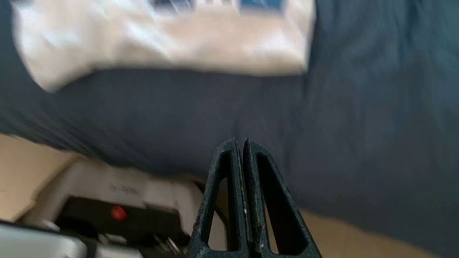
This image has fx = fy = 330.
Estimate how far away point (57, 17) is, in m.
0.375
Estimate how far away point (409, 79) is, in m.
0.320
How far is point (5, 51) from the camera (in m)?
0.417
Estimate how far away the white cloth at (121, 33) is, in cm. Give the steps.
True size ~ 34.7 cm
Edges: (13, 33), (311, 33)
Apparent size = 311 - 13 = 298 px
Depth = focal length * true size / apparent size = 330 * 34.7 / 298 = 38.4 cm
